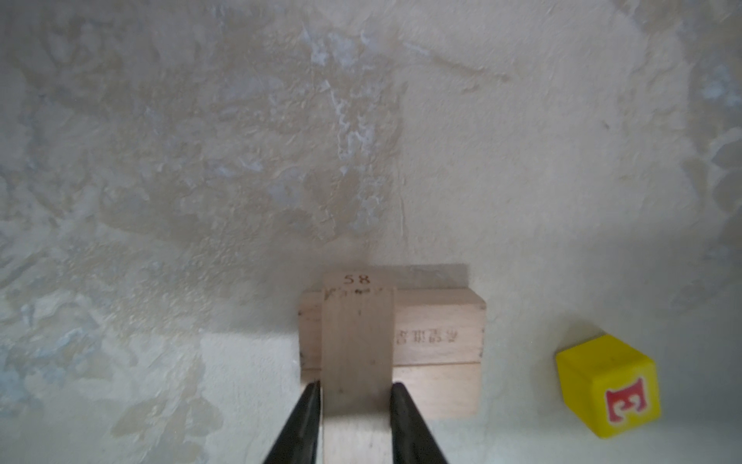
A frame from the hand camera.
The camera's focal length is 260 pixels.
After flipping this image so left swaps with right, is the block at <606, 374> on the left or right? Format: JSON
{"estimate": "left"}
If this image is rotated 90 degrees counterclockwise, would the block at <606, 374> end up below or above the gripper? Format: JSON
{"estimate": "above"}
